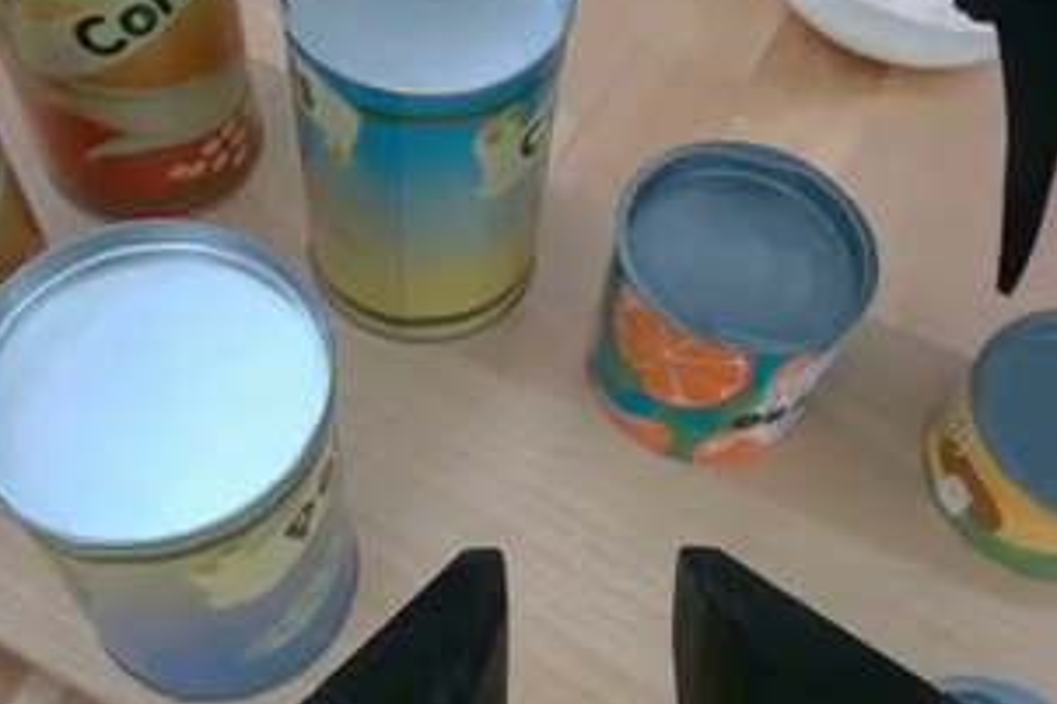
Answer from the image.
Q1. What is the distance between the white-topped can at (145, 366) and the teal-labelled can at (743, 271), measured point to point?
A1. 0.151 m or so.

Q2. So how far away from us is the teal-labelled can at (743, 271) in this picture?
A2. About 0.284 m.

Q3. Find the true width of the teal-labelled can at (743, 271).
A3. 0.058 m or so.

